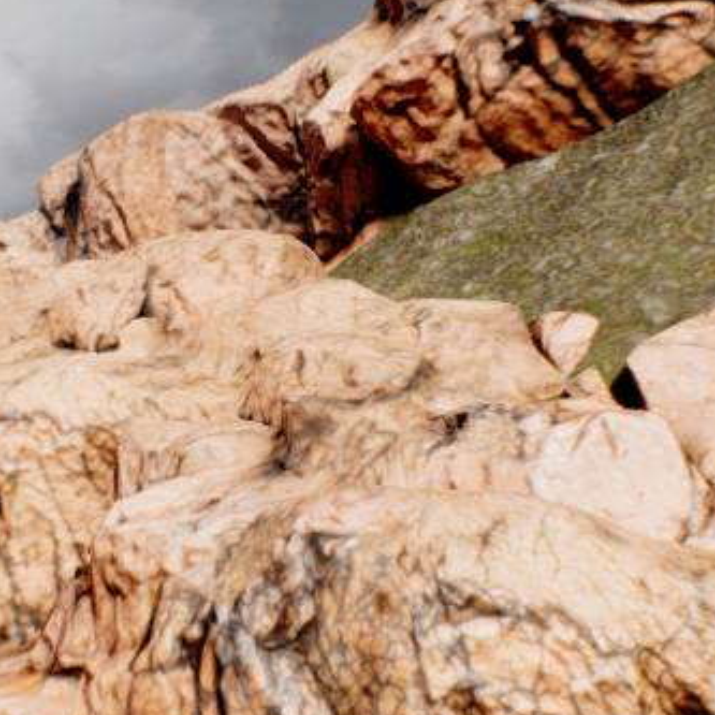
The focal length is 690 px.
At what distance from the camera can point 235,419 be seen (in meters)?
33.9

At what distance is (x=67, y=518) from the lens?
1259 inches

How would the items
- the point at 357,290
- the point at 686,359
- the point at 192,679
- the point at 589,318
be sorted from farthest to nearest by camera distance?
1. the point at 357,290
2. the point at 589,318
3. the point at 686,359
4. the point at 192,679

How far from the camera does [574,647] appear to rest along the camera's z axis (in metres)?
15.7

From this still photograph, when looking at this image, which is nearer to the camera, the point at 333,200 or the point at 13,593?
the point at 13,593

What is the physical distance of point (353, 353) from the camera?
106 ft

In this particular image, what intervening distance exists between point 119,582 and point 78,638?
13.3 ft

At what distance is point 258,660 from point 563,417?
1153 centimetres

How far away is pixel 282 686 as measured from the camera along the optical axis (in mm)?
15979

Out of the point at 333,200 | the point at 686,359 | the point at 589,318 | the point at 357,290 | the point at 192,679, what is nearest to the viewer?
the point at 192,679

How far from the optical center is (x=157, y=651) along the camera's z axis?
1787cm

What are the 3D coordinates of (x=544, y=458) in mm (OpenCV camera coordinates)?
(5051, 2755, 21188)

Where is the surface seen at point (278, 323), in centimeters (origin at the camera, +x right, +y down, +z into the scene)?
(-492, -211, 4042)

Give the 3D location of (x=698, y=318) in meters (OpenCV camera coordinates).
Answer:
(11.58, -1.52, 26.61)

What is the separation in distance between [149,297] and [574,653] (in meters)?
41.2

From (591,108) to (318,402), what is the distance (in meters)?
30.8

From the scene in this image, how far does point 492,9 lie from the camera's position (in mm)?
49663

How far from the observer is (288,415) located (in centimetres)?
2941

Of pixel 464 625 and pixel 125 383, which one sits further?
pixel 125 383

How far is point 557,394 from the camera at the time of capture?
92.0ft

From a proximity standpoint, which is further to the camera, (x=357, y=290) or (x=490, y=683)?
(x=357, y=290)

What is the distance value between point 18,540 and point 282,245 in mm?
27401

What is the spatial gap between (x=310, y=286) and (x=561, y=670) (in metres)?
31.5
